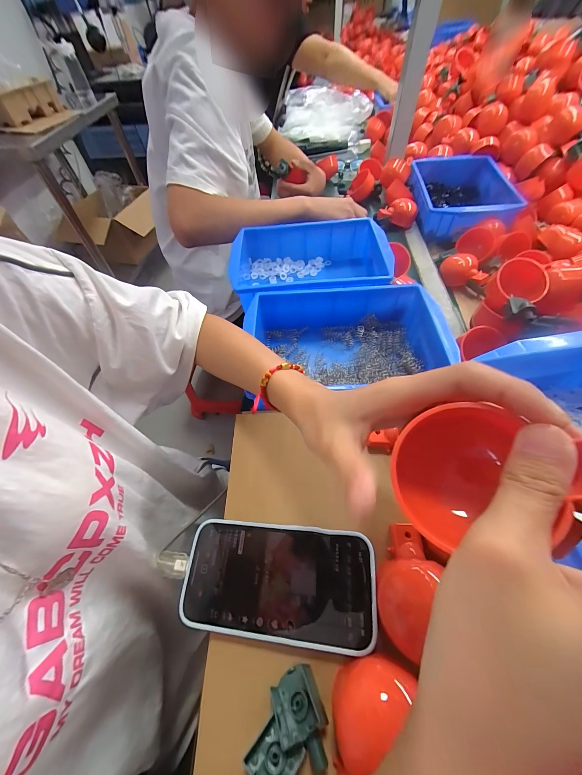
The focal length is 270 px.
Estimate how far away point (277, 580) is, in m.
0.20
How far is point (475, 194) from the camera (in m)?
0.59
